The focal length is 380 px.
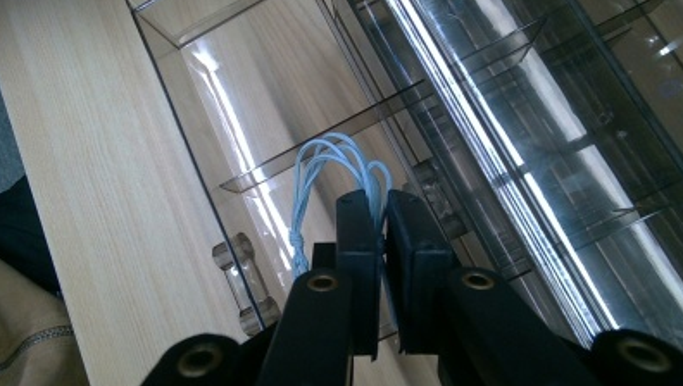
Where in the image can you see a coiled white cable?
(335, 164)

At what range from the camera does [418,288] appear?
0.249 feet

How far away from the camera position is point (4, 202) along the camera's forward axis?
34.5cm

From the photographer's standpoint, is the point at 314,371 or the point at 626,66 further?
the point at 626,66

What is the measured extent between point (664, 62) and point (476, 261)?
15.8 cm

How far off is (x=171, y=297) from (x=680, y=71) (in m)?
0.320

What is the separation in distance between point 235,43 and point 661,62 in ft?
0.831

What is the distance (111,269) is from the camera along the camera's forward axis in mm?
227

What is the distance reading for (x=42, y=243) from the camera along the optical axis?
1.067 feet

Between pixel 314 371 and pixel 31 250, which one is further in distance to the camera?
pixel 31 250

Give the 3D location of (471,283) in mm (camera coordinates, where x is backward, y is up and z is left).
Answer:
(-72, -17, -25)

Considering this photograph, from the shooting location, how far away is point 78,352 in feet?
0.875

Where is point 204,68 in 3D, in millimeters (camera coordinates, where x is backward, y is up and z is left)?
(-239, 80, 87)

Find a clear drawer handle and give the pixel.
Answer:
(238, 280)

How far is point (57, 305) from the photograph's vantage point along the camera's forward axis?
277 mm

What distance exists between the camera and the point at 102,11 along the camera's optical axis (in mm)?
254

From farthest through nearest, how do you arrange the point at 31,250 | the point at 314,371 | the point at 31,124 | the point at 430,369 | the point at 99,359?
1. the point at 31,250
2. the point at 31,124
3. the point at 99,359
4. the point at 430,369
5. the point at 314,371

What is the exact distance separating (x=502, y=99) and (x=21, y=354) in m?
0.361

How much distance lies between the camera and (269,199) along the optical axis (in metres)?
0.223
